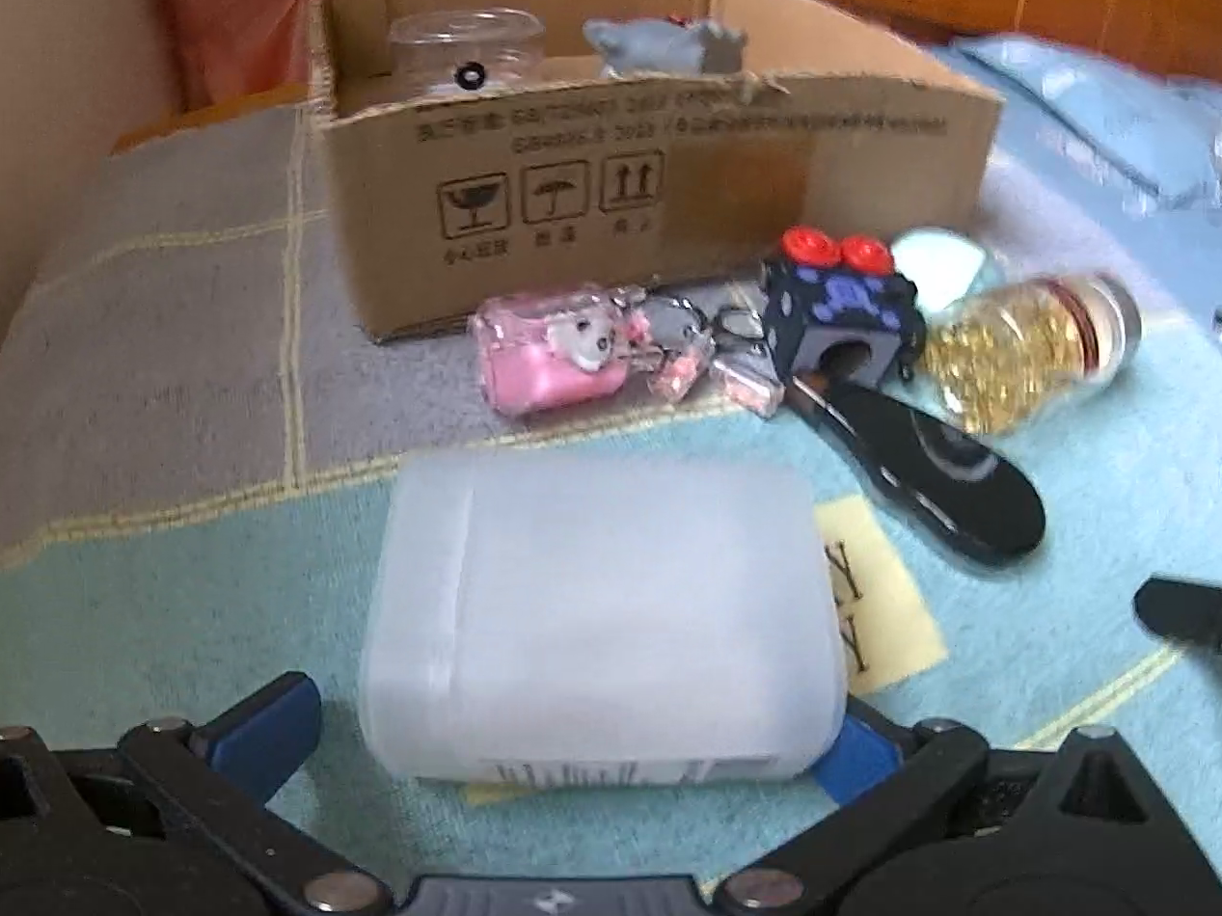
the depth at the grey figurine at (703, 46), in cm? 25 cm
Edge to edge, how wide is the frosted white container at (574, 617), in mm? 79 mm
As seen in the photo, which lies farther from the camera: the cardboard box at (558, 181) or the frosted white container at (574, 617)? the cardboard box
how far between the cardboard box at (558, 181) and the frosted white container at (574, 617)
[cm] 13 cm
